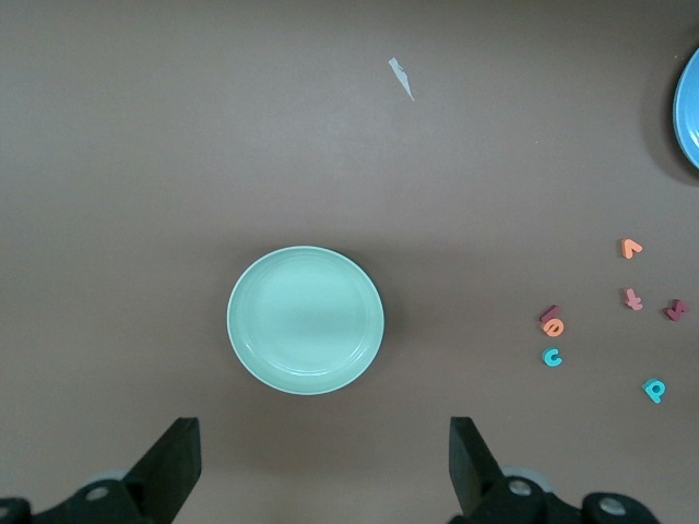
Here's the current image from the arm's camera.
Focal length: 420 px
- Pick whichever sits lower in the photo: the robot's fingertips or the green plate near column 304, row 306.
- The robot's fingertips are lower in the photo.
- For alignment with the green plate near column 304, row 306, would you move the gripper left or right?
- I'm going with left.
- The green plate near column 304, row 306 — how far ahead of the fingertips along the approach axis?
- I'd say 38.4 cm.
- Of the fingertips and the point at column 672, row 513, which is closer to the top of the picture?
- The fingertips are nearer the top of the picture than the point at column 672, row 513.
